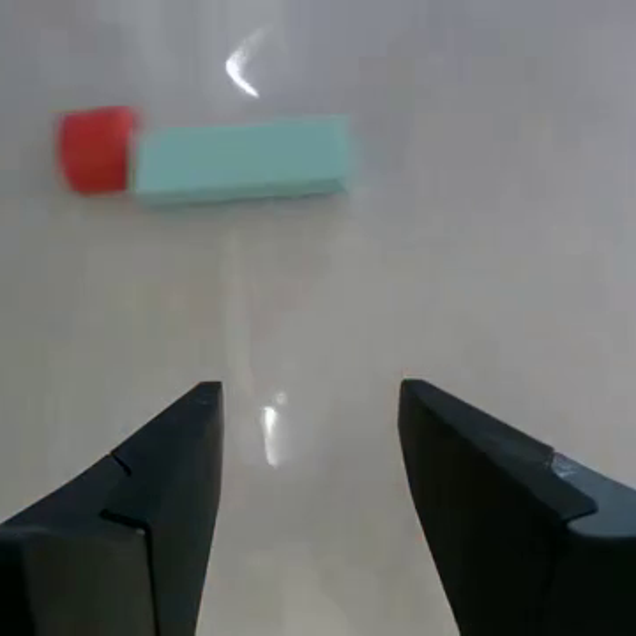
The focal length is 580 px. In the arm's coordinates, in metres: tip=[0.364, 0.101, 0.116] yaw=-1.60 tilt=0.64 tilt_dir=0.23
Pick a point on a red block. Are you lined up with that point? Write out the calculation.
Red block: pixel (94, 131)
Spot straight below the gripper: (355, 440)
Gap right in the image ≈ -0.104 m
Gap up in the image ≈ 0.127 m
Image right, in the arm's axes = (cos(yaw), sin(yaw)) = (cos(-1.60), sin(-1.60)) = (-0.029, -1.000)
Image up, in the arm's axes = (-sin(yaw), cos(yaw)) = (1.000, -0.029)
Move = gap right * image right + gap up * image up = -0.104 * (-0.029, -1.000) + 0.127 * (1.000, -0.029) = (0.130, 0.100) m
Target = tip + move = (0.364, 0.101) + (0.130, 0.100) = (0.494, 0.201) m
Distance to move = sqrt(0.130^2 + 0.100^2) = 0.164 m
Lined up (within 0.02 m)? 0.164 >= 0.02, so no
